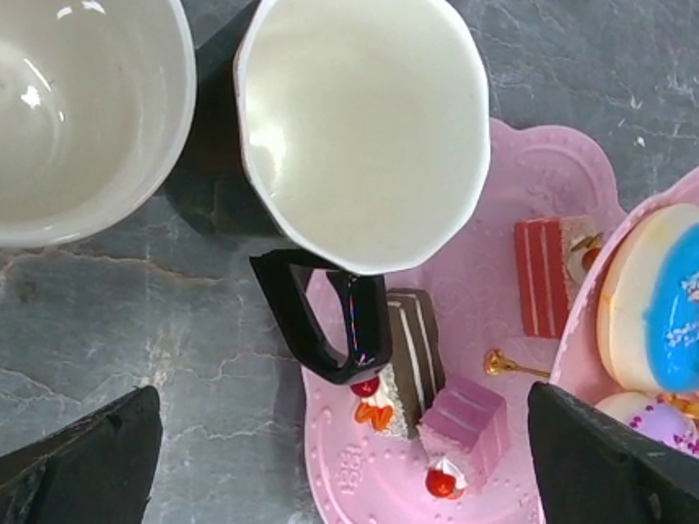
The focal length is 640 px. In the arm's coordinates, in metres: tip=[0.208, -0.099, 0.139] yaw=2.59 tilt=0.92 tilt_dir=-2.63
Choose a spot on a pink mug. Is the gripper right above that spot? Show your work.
Pink mug: pixel (8, 69)
Spot straight below the gripper: (170, 343)
Offset right in the image ≈ -0.055 m
Offset up in the image ≈ 0.099 m
Image right, in the arm's axes = (cos(yaw), sin(yaw)) = (cos(2.59), sin(2.59)) = (-0.852, 0.524)
Image up, in the arm's axes = (-sin(yaw), cos(yaw)) = (-0.524, -0.852)
Move = offset right × image right + offset up × image up = -0.055 × (-0.852, 0.524) + 0.099 × (-0.524, -0.852) = (-0.005, -0.113) m
Target = tip + move = (0.208, -0.099) + (-0.005, -0.113) = (0.203, -0.212) m
Length of the move = √((-0.005)² + (-0.113)²) = 0.113 m
Lined up (within 0.02 m)? 0.113 ≥ 0.02, so no
